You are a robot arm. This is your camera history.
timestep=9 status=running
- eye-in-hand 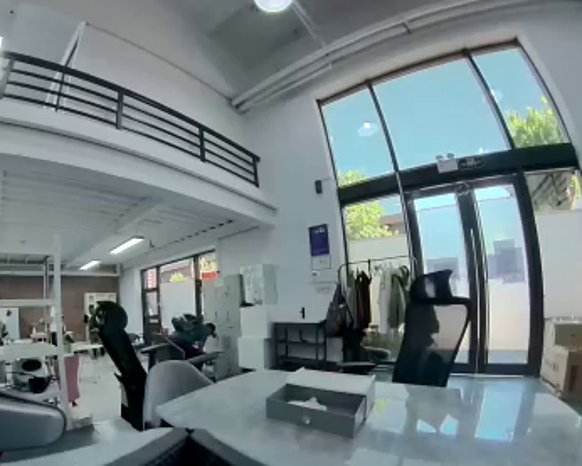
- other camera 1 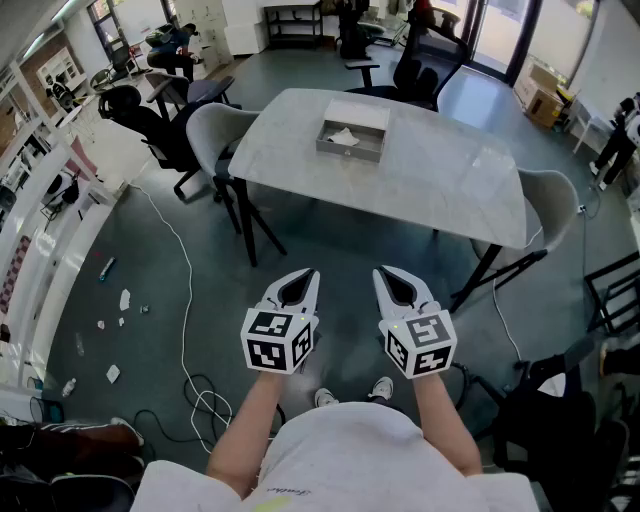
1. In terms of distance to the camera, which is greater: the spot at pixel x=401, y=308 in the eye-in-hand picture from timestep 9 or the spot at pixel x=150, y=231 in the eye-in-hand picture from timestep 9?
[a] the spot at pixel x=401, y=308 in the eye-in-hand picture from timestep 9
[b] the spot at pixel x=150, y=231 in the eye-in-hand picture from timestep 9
[b]
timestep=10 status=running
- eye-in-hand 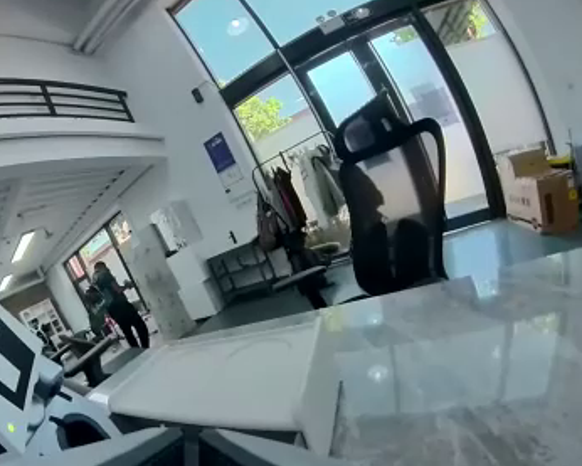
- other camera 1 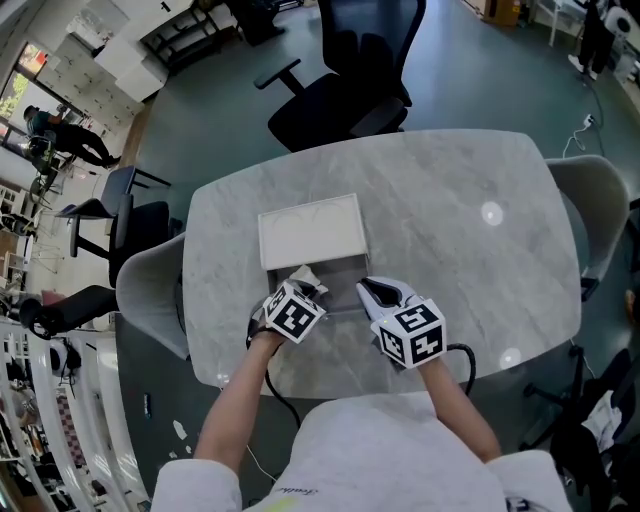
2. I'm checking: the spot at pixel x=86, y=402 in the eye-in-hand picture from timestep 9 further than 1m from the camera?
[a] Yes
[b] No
[a]
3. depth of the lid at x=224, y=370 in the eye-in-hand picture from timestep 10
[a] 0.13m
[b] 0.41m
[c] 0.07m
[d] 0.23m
[d]
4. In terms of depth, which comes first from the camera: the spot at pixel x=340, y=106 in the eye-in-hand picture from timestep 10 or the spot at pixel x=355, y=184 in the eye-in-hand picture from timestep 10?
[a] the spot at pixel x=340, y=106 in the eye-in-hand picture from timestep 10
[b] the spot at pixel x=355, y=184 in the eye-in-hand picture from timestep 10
[b]
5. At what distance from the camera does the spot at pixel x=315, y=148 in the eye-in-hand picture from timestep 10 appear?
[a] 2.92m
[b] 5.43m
[a]
